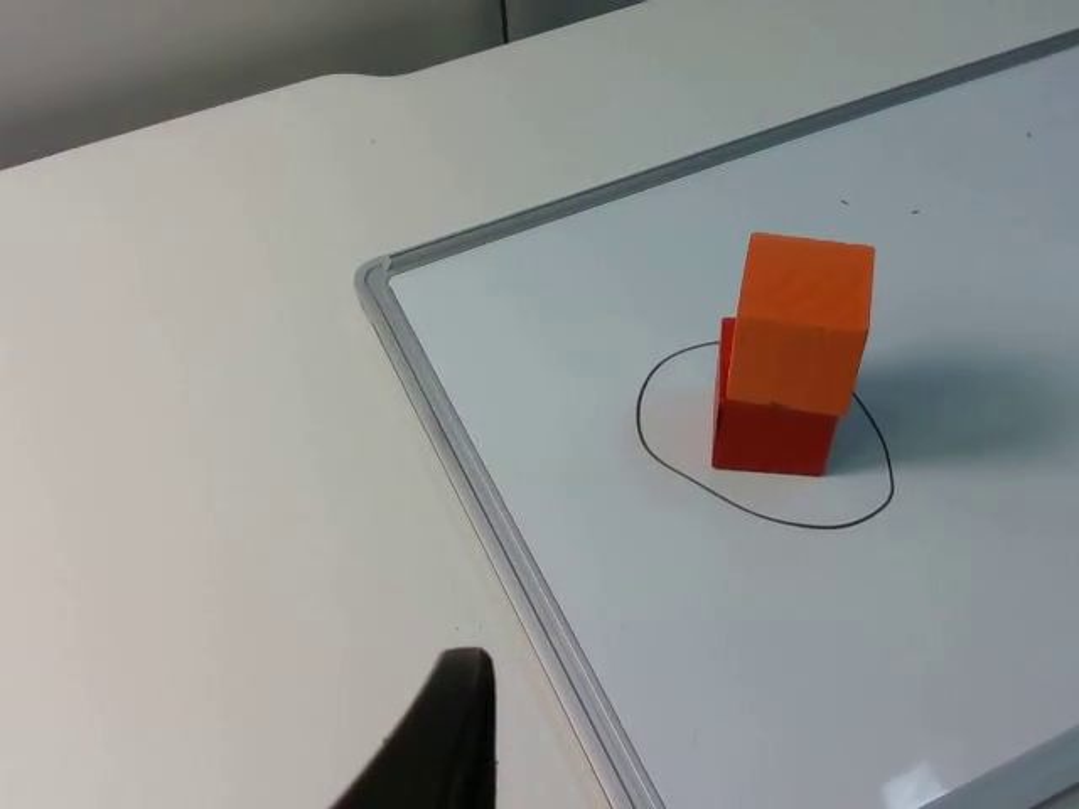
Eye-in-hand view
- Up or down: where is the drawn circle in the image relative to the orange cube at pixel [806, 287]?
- Down.
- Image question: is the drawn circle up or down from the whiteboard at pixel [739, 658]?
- Up.
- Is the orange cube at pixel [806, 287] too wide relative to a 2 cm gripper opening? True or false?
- True.
